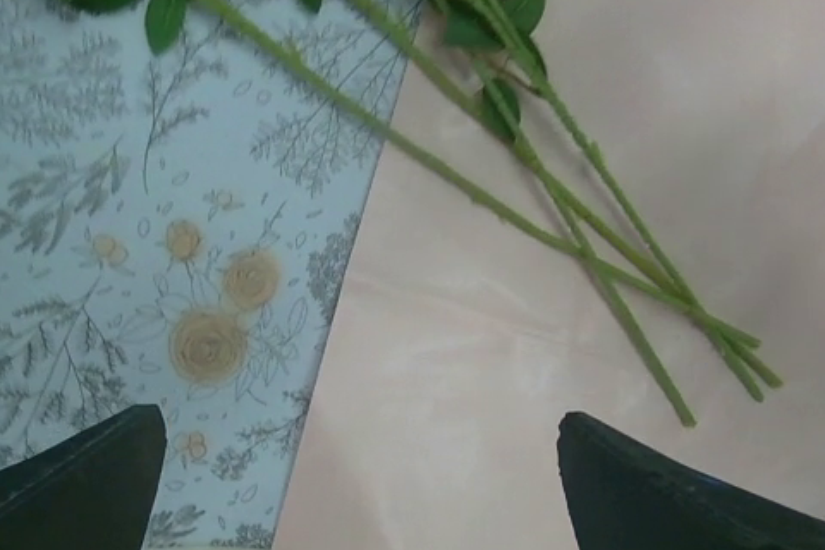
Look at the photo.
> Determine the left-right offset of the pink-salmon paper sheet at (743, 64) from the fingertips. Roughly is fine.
Should be 0.22 metres right.
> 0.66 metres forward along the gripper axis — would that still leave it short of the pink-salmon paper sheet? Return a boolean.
False
